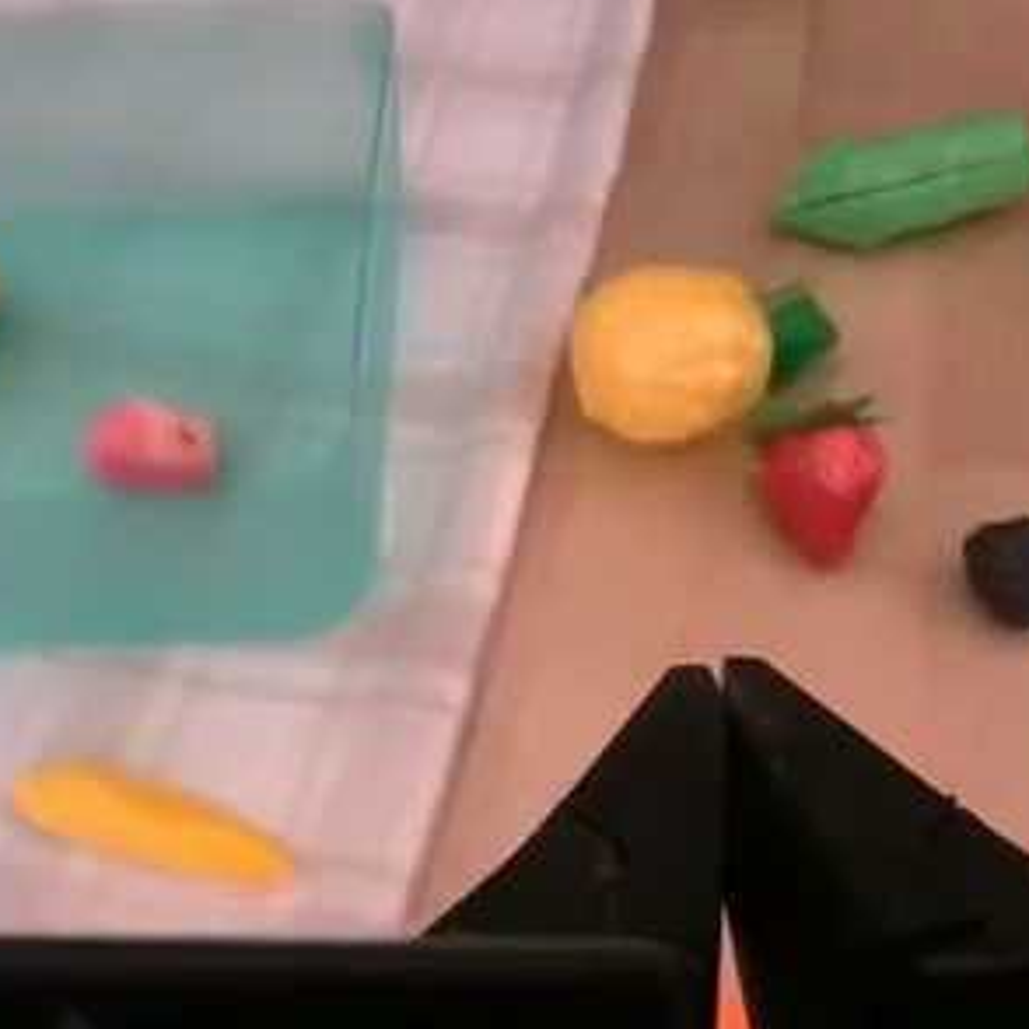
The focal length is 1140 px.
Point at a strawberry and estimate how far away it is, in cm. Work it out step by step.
Location: (820, 446)
Opposite edges: (822, 407), (822, 565)
Size in pixels = 565 − 407 = 158 px
True size ≈ 4.0 cm
Distance from the camera = focal length × true size ÷ size in pixels = 1140 × 4.0 ÷ 158 = 28.9 cm
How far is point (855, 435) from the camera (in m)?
0.28
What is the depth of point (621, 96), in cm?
39.1
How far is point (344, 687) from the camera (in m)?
0.27
